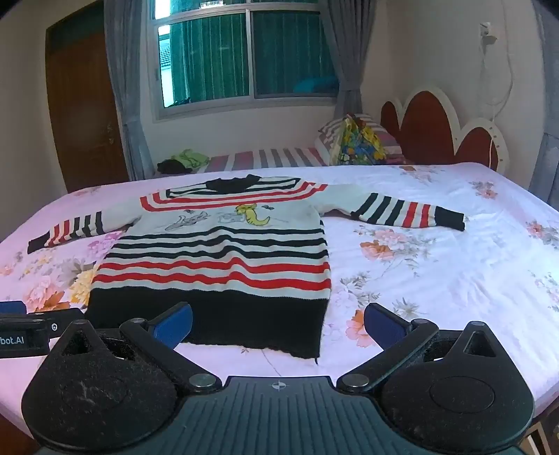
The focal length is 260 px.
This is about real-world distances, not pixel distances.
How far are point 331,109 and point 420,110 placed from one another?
0.808 meters

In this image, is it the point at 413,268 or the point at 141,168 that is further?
the point at 141,168

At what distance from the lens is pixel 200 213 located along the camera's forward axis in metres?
0.548

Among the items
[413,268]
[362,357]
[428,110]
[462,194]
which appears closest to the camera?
[362,357]

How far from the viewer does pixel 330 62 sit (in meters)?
1.828

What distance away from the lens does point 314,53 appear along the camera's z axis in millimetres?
1782

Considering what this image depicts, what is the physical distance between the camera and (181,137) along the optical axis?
1971 mm

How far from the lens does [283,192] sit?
24.09 inches

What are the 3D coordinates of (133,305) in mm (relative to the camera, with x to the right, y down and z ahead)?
(-205, 88, 313)

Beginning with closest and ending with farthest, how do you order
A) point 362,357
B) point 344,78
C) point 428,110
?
point 362,357
point 428,110
point 344,78

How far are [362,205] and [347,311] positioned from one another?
320mm

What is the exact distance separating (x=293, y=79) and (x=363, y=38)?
2.434 ft

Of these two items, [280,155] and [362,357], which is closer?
[362,357]

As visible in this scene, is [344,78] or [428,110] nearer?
[428,110]

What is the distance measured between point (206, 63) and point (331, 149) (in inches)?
51.97

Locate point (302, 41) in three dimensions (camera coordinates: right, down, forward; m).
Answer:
(0.191, -1.700, 1.720)

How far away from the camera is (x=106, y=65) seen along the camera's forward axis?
1.429 metres

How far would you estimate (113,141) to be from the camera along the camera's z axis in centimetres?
181.7

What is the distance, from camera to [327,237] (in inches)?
18.15

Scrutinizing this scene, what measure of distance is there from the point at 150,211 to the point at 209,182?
0.204 m

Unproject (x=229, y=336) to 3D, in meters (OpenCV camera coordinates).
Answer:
(-0.058, 0.109, 0.282)

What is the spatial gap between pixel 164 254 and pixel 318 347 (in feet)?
0.985

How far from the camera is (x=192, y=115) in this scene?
1905 millimetres
